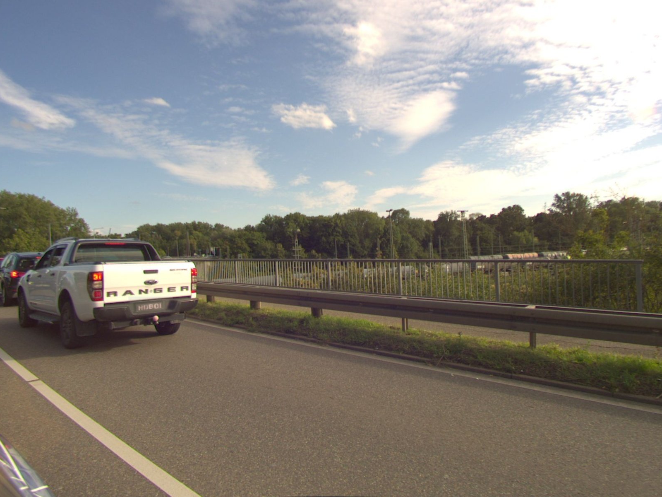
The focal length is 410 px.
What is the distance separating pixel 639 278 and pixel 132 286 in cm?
845

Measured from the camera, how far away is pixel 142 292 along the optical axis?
6522 mm

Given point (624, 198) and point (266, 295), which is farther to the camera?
point (624, 198)

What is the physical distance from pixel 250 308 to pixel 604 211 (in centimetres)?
1037

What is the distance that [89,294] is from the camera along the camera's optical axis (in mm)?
6109

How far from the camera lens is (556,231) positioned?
1277 centimetres

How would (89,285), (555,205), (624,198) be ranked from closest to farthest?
(89,285), (624,198), (555,205)

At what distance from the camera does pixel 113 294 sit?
245 inches

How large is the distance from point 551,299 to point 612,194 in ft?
19.9

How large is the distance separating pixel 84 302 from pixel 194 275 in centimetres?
172

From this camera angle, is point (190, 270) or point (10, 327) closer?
point (190, 270)

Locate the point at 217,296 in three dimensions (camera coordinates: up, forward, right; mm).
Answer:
(-1096, 9734, -2687)

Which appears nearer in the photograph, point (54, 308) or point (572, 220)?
point (54, 308)

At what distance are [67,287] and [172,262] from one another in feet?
5.23

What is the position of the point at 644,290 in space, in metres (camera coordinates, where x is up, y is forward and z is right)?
(-0.73, 7.41, 5.63)

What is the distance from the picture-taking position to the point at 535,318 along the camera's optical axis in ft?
17.1

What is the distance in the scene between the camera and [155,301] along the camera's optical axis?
664 centimetres

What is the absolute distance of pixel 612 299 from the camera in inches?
295

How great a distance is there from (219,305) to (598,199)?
1127 centimetres

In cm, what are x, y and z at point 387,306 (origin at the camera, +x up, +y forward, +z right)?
(-90, 661, 91)

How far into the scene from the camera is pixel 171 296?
6.86 meters

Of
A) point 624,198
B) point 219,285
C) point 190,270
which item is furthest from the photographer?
point 624,198

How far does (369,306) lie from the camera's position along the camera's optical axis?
6.90 metres
